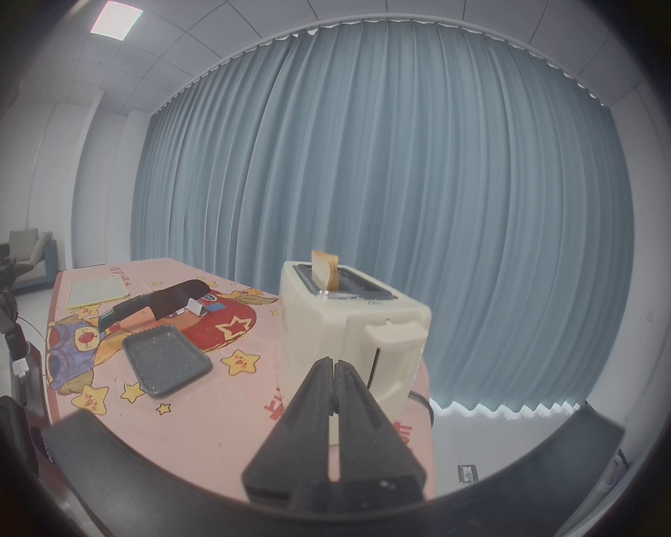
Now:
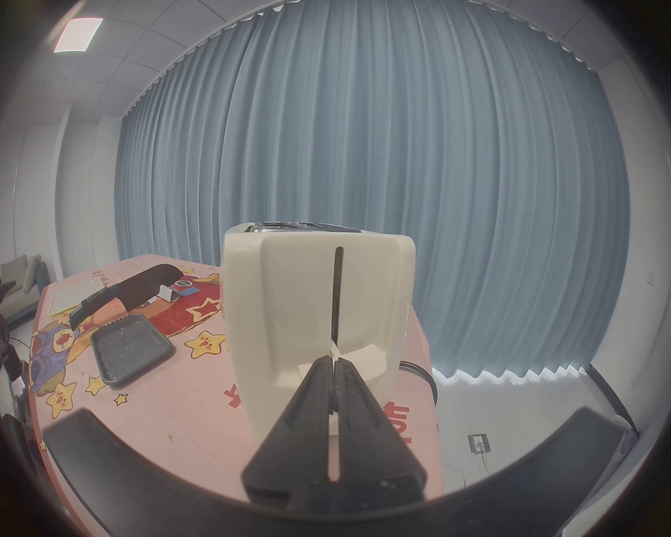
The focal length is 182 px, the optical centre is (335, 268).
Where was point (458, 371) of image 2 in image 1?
[454, 403]
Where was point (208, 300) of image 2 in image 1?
[235, 319]
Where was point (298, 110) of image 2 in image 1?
[325, 140]
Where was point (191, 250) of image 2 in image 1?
[205, 258]
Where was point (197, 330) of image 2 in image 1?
[230, 348]
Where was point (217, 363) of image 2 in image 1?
[254, 381]
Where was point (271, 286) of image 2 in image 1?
[346, 345]
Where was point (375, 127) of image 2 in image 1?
[395, 164]
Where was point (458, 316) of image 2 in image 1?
[458, 350]
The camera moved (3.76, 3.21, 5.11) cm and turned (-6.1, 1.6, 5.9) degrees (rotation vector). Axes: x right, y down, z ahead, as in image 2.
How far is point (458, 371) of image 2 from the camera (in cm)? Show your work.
Match in image 1: (454, 403)
Lens distortion: too large to triangulate
Estimated depth ≈ 97.2 cm
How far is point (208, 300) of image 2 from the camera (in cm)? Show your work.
Match in image 1: (235, 319)
Lens distortion: too large to triangulate
Estimated depth ≈ 32.6 cm
